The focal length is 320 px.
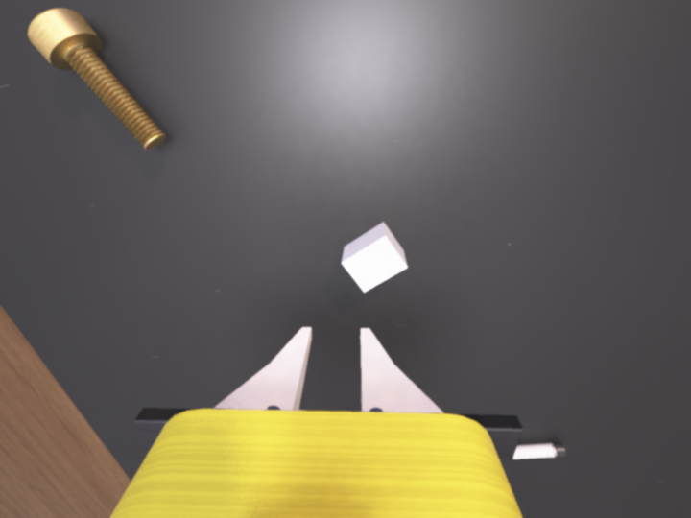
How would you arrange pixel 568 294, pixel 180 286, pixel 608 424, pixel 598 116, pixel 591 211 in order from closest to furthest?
pixel 598 116, pixel 591 211, pixel 568 294, pixel 180 286, pixel 608 424

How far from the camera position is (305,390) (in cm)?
30.7

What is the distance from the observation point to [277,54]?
0.637 ft

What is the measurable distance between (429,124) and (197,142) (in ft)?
0.51

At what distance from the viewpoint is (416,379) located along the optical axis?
0.29m

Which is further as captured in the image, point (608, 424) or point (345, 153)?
point (608, 424)

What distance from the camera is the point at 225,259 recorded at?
254 millimetres

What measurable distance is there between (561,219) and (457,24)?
14.2cm

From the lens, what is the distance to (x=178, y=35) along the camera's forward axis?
0.19 m

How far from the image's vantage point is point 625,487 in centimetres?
33.2

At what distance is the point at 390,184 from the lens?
0.22 m

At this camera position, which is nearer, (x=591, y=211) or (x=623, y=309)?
(x=591, y=211)

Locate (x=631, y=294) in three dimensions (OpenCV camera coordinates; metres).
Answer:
(0.214, 0.027, 0.243)

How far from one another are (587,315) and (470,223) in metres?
0.12

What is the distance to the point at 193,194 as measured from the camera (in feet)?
0.77

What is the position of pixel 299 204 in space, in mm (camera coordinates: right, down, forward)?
(-33, -39, 232)

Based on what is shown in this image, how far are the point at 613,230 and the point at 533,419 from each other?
18.7cm
